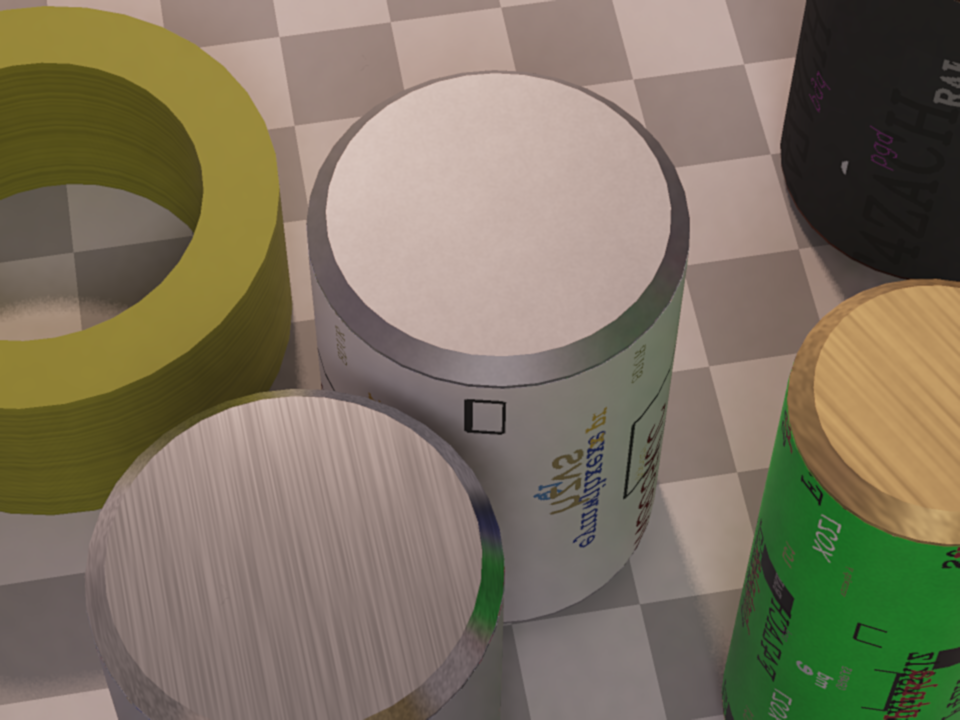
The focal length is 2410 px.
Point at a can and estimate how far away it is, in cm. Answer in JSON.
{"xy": [512, 305], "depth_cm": 45.0}
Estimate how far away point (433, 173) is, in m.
0.466
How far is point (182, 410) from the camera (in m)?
0.534
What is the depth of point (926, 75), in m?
0.518
